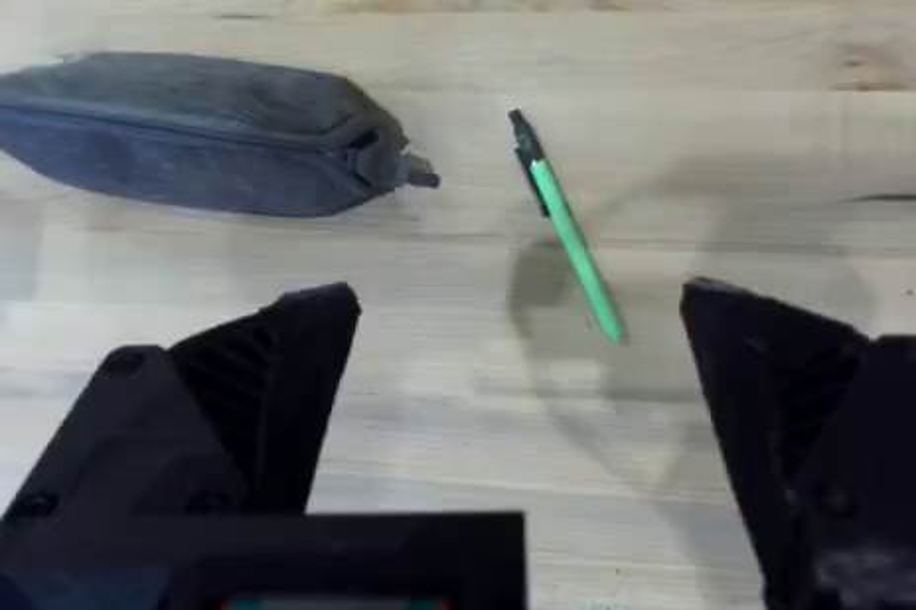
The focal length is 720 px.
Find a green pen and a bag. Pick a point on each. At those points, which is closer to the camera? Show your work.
Green pen: at (567, 245), depth ~ 41.6 cm
Bag: at (170, 131), depth ~ 36.8 cm
Comparison: 36.8 < 41.6
Answer: bag
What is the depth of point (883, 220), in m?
0.40
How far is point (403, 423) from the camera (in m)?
0.44
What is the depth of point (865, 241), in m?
0.40
